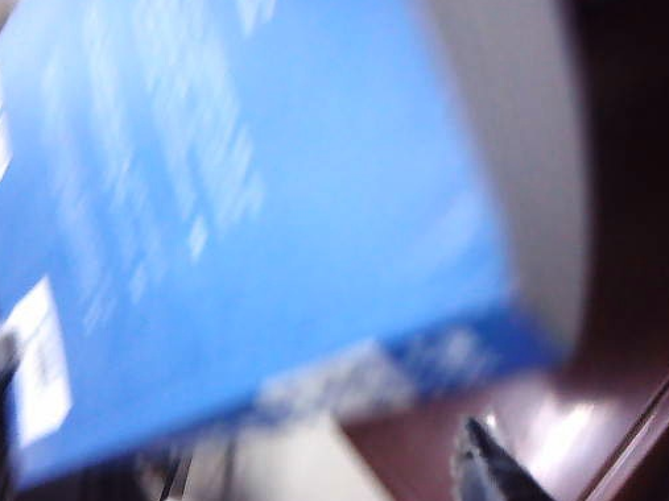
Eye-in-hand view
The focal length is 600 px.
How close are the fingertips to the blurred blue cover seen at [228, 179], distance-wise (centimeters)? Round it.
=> 8cm from the fingertips.
